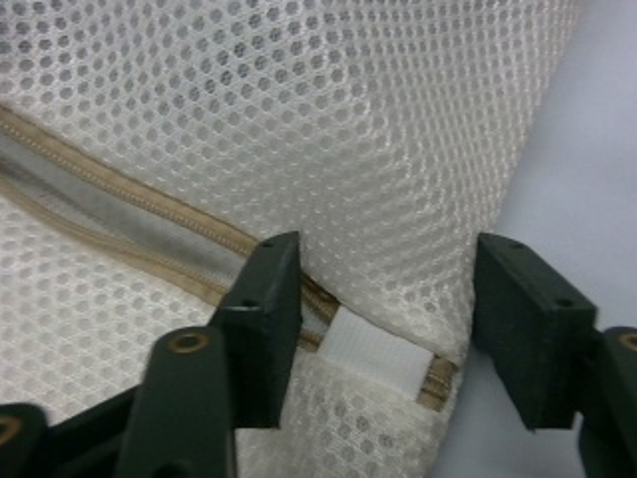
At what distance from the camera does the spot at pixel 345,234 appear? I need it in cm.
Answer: around 10.8 centimetres
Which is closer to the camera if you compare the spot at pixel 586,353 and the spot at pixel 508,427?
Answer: the spot at pixel 586,353
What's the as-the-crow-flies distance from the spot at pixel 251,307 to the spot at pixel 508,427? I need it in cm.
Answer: around 9.0 centimetres
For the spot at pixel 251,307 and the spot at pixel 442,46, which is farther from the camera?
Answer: the spot at pixel 442,46
